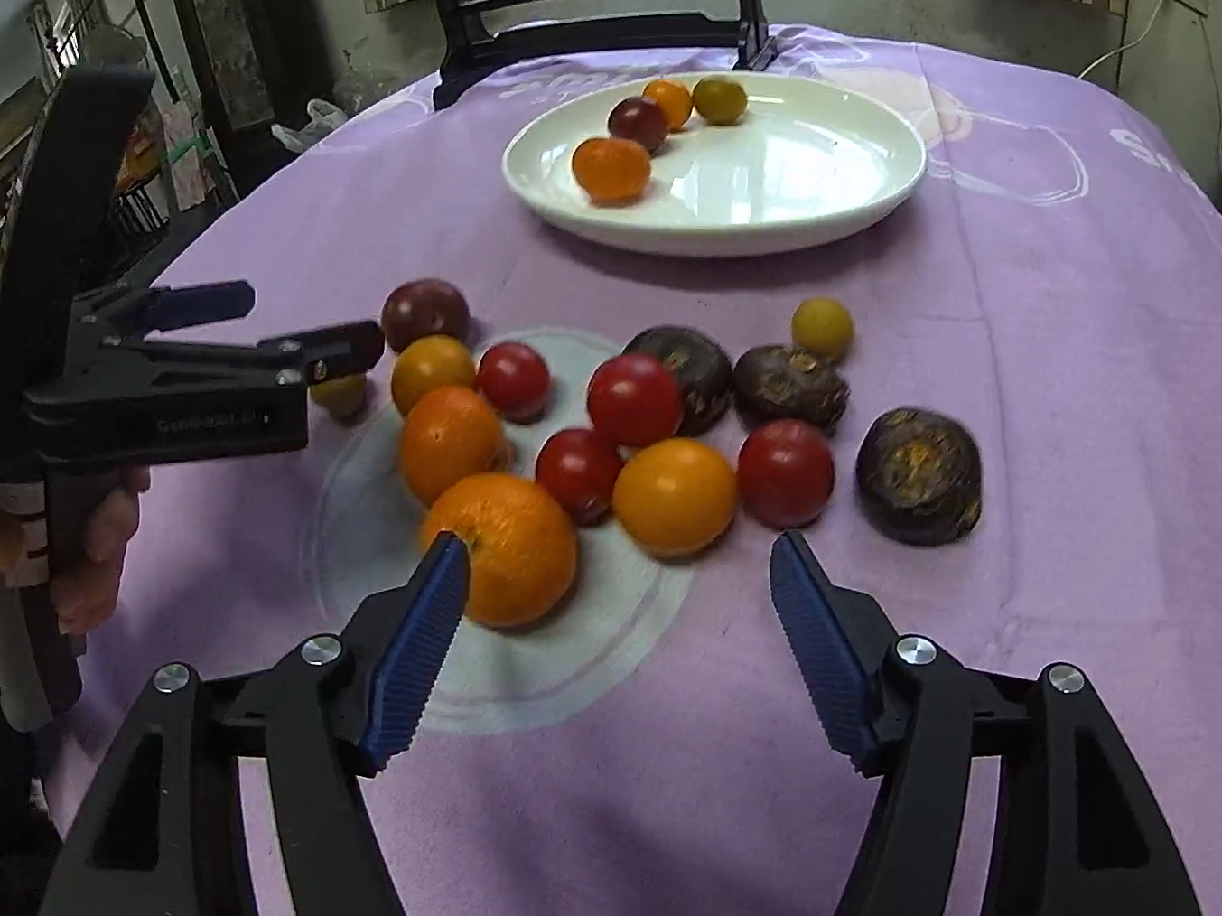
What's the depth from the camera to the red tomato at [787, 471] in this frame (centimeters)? 15.5 cm
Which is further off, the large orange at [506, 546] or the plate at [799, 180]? the plate
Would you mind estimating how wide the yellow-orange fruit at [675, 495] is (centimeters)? 3.6 cm
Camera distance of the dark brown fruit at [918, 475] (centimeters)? 15.0 cm
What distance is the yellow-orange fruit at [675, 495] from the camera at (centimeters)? 15.3 cm
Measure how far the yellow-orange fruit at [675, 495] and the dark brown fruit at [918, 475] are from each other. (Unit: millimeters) 75 mm
